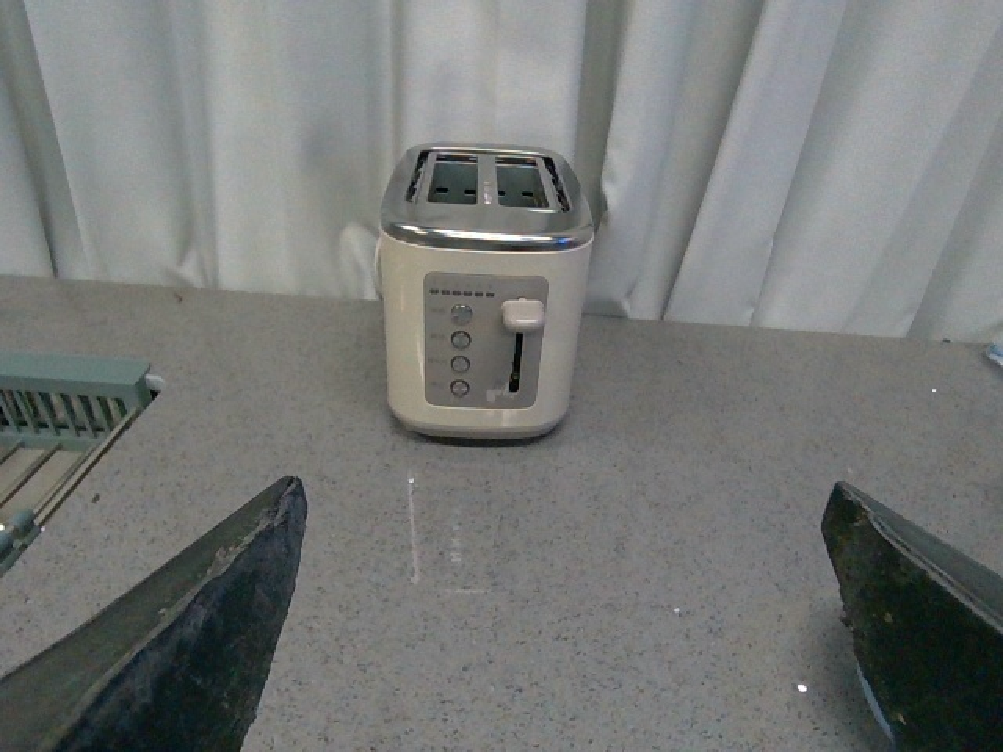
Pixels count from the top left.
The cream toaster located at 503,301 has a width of 144 mm.
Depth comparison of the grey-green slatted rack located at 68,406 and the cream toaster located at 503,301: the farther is the grey-green slatted rack.
